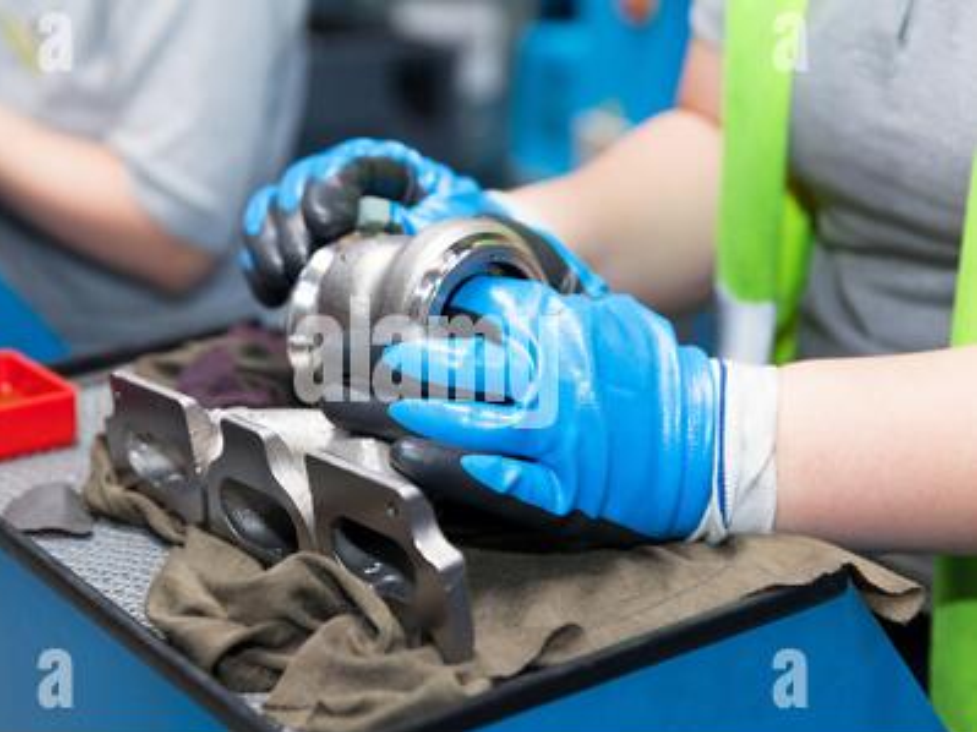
Question: For a two-finger grasp, how wide is the blue nitrile glove at (586, 419)?
1: 0.25 m 2: 0.05 m 3: 0.11 m
Answer: 3

Question: How long would the glove cuff at (745, 456) be if I held it up to a ruler?
1: 0.08 m 2: 0.04 m
Answer: 1

Question: Please tell me the depth of the brown cloth rag at (512, 610) as seen from the camera.
1: 0.74 m 2: 1.24 m
Answer: 2

